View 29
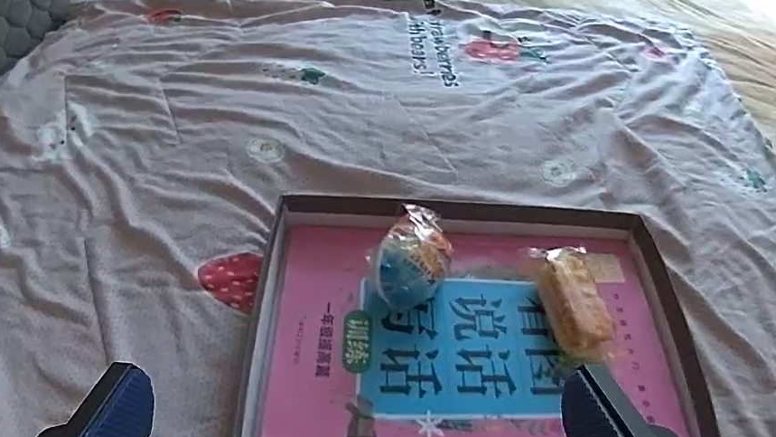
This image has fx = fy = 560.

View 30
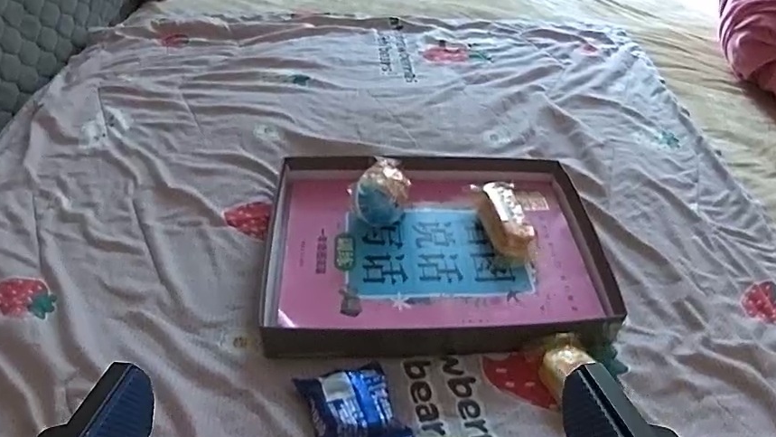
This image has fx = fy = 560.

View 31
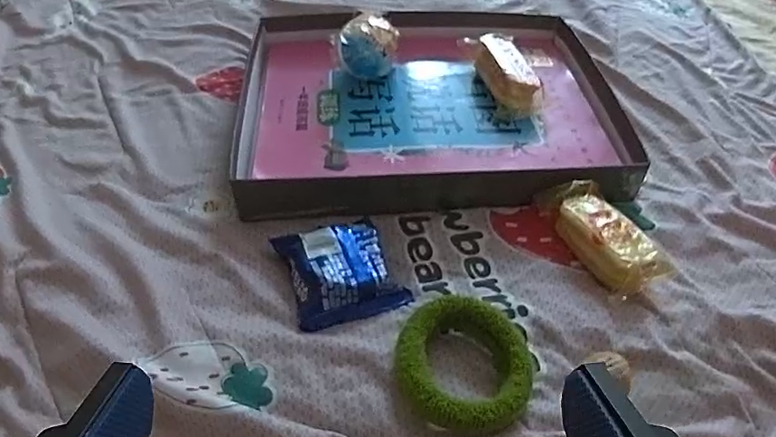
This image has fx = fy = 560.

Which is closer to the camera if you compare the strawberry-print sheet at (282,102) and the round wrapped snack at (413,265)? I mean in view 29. It looks like the round wrapped snack is nearer.
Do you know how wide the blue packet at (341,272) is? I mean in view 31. That'd be about 5.8 centimetres.
